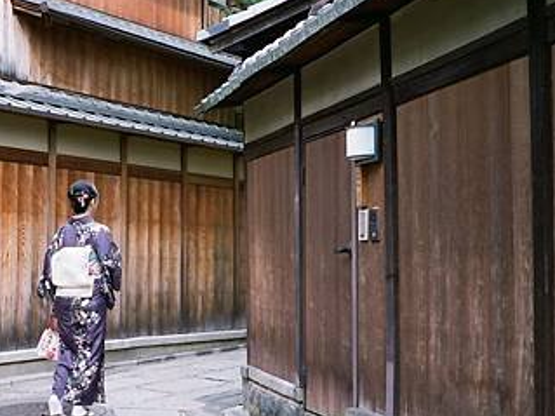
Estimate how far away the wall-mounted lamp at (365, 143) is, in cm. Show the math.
Endpoints: (362, 121), (362, 163)
Real size ≈ 29.8 cm
Apparent size = 163 − 121 = 42 px
Focal length ≈ 910 px
Depth = focal length × real size ÷ apparent size = 910 × 29.8 ÷ 42 = 645.7 cm
